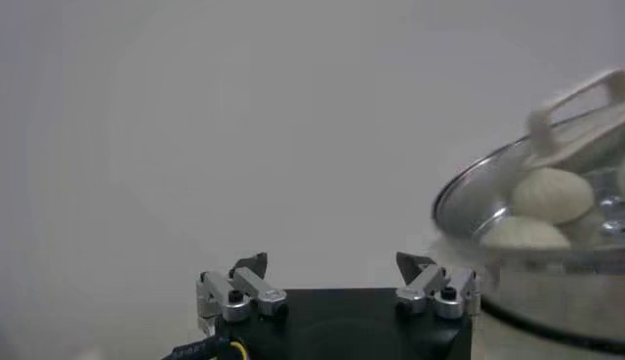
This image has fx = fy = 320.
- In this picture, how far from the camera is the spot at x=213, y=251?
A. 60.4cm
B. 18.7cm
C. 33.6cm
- A. 60.4cm
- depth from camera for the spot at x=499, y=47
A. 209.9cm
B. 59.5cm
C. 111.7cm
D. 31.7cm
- B. 59.5cm
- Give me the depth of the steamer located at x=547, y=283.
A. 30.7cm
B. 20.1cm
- B. 20.1cm
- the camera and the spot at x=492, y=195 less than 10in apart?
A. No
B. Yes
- A. No
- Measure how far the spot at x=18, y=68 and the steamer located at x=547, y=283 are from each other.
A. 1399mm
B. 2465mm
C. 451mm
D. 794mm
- D. 794mm
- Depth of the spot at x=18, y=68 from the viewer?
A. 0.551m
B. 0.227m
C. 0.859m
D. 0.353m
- A. 0.551m
